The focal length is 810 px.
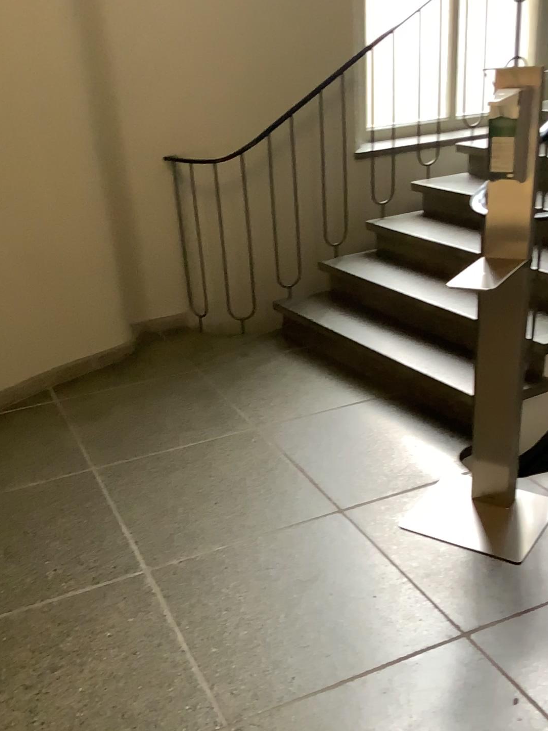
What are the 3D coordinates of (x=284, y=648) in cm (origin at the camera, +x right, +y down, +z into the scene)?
(3, 75, 211)

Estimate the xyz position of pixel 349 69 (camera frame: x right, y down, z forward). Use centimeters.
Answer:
(42, -165, 462)

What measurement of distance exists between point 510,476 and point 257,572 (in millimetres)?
936

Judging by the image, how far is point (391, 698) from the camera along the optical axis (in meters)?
1.92

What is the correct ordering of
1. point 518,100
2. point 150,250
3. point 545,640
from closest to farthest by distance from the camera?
point 545,640 < point 518,100 < point 150,250

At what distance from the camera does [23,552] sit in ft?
8.50

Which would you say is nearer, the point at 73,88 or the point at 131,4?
the point at 73,88

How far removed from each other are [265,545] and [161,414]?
112 centimetres

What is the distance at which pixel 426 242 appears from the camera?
418cm

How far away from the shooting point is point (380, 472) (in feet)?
9.65

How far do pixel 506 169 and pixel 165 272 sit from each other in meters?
2.45

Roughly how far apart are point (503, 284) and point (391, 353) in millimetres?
1183

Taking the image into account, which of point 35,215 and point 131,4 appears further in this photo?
point 131,4

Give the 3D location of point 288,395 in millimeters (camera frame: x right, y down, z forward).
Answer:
(64, 136, 3628)

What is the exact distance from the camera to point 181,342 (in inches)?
173

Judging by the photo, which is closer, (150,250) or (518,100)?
(518,100)

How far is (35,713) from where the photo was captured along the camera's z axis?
194 centimetres

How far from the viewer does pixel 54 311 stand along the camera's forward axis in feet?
12.6

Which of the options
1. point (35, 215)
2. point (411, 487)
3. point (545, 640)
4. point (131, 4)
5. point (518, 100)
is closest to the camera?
point (545, 640)

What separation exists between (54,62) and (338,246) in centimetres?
191

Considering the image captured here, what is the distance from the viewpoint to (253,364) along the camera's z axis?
4004 millimetres

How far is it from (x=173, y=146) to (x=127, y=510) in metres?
2.18

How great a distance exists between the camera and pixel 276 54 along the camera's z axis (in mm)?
4353
